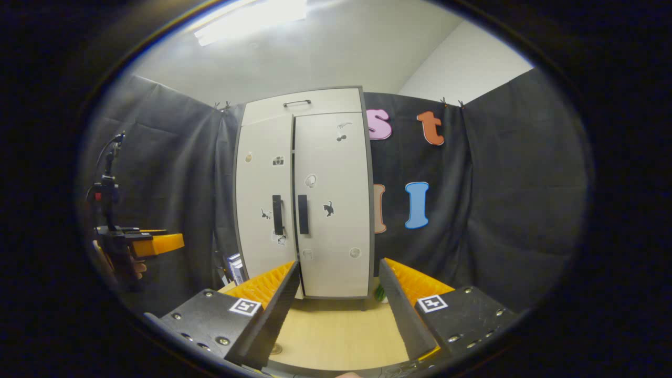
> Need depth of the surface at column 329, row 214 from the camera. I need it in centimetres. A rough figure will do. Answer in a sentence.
The surface at column 329, row 214 appears at a camera distance of 56 centimetres.
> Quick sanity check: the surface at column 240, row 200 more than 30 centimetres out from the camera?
yep
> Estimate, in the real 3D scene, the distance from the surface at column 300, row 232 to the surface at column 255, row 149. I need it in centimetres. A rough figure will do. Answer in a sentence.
The surface at column 300, row 232 and the surface at column 255, row 149 are 38 centimetres apart.
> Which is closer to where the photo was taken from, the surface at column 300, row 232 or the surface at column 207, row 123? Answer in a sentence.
Measured from the camera, the closer of the surface at column 300, row 232 and the surface at column 207, row 123 is the surface at column 300, row 232.
